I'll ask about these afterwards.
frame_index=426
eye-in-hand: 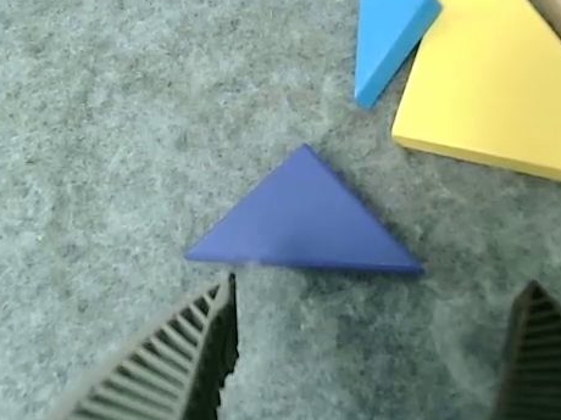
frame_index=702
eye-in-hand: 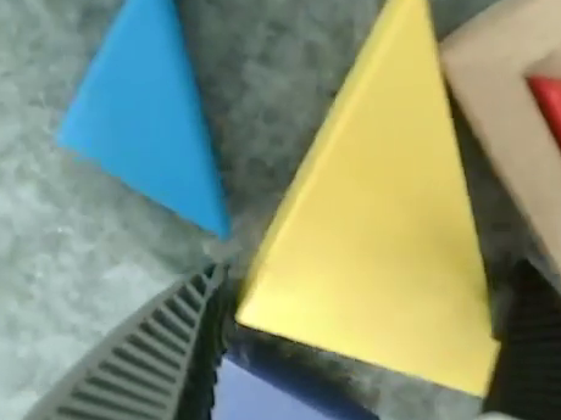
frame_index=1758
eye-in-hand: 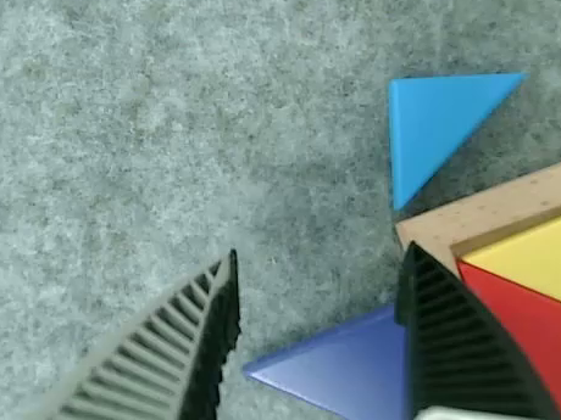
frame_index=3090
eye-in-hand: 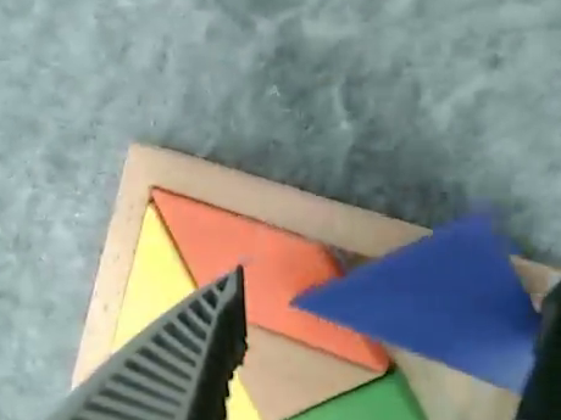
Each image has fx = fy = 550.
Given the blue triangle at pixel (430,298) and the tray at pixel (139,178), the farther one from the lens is the tray.
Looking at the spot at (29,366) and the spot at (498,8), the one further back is the spot at (29,366).
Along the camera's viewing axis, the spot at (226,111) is 0.142 metres out.
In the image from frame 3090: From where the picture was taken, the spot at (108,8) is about 0.148 metres away.
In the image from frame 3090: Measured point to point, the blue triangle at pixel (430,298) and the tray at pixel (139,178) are 0.084 metres apart.
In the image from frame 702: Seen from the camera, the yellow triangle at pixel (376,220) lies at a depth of 0.099 metres.
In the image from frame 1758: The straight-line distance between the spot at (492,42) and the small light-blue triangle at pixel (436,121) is 0.033 metres.
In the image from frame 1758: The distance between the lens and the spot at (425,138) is 0.142 metres.
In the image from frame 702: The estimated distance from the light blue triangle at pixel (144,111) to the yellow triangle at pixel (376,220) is 0.045 metres.
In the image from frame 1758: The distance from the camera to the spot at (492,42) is 0.153 metres.
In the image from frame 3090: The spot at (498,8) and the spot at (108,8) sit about 0.098 metres from each other.
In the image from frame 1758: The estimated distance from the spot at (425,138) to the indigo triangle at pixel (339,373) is 0.066 metres.
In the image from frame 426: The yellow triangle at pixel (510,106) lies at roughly 0.142 metres from the camera.
